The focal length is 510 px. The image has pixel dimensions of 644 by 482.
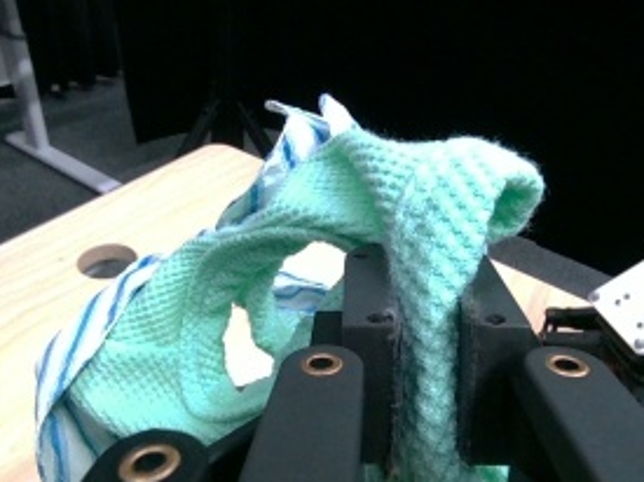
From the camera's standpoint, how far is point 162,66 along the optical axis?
1.589m

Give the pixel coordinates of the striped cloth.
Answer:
(71, 370)

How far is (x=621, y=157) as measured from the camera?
3.353ft

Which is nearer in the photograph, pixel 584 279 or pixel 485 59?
pixel 485 59

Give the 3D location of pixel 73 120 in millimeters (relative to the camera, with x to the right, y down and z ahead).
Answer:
(-942, -461, 2041)

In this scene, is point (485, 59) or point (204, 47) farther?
point (204, 47)

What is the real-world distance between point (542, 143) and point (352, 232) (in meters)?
1.145

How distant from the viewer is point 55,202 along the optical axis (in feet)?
5.350

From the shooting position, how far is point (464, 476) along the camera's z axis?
8.1 cm

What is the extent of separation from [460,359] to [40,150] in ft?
6.491

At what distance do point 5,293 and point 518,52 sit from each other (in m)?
1.033

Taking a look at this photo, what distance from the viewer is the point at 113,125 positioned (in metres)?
2.060

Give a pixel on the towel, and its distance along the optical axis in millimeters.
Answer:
(420, 230), 86 millimeters

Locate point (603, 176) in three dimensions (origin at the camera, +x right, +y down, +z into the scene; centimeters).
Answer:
(61.5, -14.2, 106.1)

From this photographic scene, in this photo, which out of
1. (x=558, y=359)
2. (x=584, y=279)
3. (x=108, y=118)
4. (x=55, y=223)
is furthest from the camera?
(x=108, y=118)

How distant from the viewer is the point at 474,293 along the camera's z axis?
0.082m

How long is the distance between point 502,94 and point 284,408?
119.9cm

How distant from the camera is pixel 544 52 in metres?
1.034

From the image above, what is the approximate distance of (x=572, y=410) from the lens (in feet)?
0.192
